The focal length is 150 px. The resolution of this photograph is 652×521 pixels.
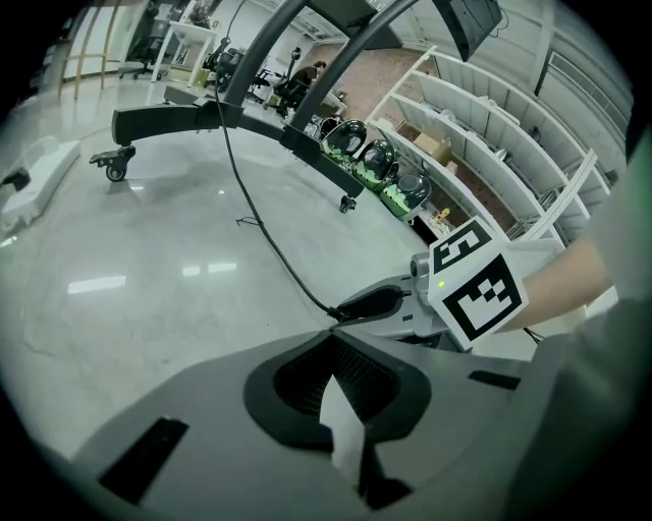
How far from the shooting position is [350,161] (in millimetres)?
1308

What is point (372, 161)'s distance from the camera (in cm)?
115.0

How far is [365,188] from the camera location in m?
1.259

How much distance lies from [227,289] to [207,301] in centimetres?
2.8

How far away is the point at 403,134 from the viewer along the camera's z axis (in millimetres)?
1736

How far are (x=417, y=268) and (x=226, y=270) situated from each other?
22.2 cm

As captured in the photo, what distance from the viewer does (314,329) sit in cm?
19.9

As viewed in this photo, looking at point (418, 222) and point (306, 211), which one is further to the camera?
point (418, 222)

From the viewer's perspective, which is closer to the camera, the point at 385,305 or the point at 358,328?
the point at 358,328

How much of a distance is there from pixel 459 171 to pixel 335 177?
203.5 centimetres

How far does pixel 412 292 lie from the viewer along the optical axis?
0.153 meters

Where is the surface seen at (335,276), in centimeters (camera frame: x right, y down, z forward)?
(1.4, 3.4, 29.5)

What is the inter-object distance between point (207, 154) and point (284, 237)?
1.070 feet

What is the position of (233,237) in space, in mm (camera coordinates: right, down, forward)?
(-143, -32, 212)

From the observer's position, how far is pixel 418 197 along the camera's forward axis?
108.9 centimetres

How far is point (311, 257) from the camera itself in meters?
0.287

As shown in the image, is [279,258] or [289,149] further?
[289,149]
